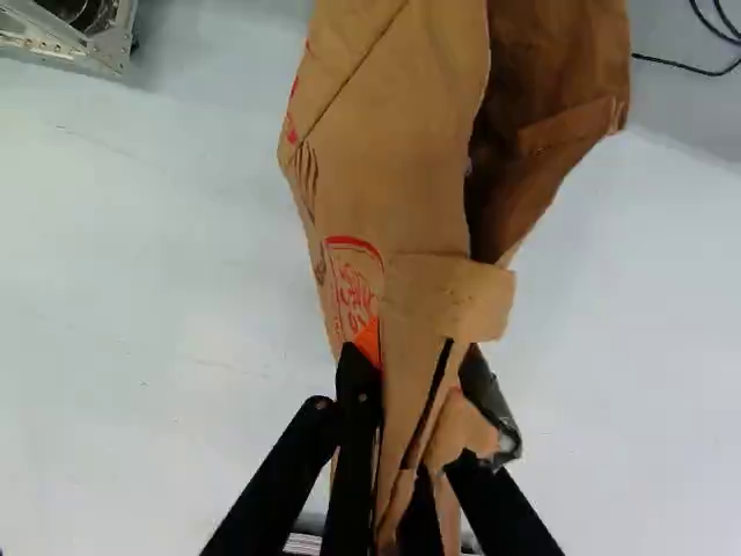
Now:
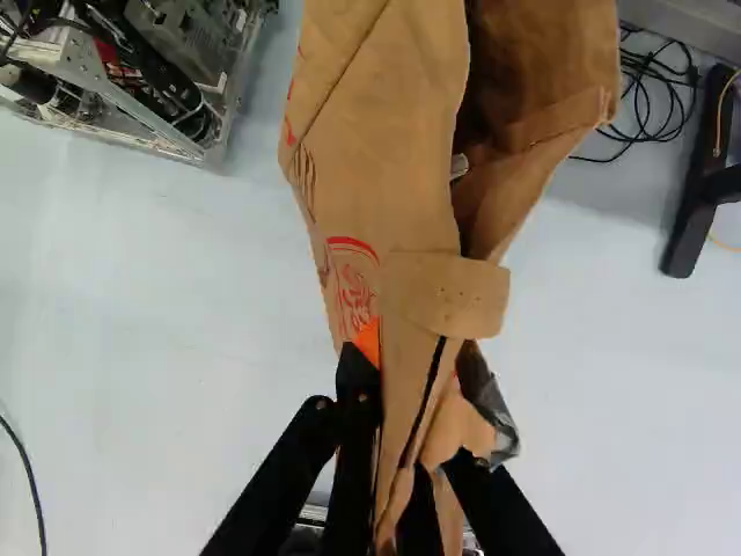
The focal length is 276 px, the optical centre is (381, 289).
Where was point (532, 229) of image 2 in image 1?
[599, 173]
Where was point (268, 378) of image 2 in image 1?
[227, 380]
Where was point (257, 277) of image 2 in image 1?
[199, 244]
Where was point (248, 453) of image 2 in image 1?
[211, 468]
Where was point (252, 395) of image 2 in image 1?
[209, 401]
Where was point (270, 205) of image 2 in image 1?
[208, 133]
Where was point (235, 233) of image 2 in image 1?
[160, 178]
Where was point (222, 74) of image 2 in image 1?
out of view
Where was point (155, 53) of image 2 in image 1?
out of view
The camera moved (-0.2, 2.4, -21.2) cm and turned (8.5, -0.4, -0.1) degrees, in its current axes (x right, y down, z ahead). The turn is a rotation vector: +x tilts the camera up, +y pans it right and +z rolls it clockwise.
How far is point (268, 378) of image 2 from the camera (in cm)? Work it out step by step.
Same point in image 1: (227, 380)
Lens distortion: small
Without the rotation = (227, 380) rotated by (-8.5, 0.4, 0.1) degrees = (220, 427)
Shift in y = 427 - 378 = 49 px
Pixels from centre = 427 - 289 = 138 px
Depth = (focal length * move down - pixels from centre * move ahead) / shift = (276 * 2.4 - 138 * (-21.2)) / 49 = (662.4 - (-2925.6)) / 49 = 3588 / 49 = 73.2 cm
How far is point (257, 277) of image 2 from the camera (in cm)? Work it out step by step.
Same point in image 1: (199, 244)
Lens distortion: small
Without the rotation = (199, 244) rotated by (-8.5, 0.4, 0.1) degrees = (204, 285)
Shift in x = 204 - 257 = -53 px
Pixels from centre = 204 - 381 = -177 px
Depth = (focal length * move right - pixels from centre * move ahead) / shift = (276 * (-0.2) - (-177) * (-21.2)) / (-53) = (-55.2 - 3752.4) / (-53) = -3807.6 / (-53) = 71.8 cm
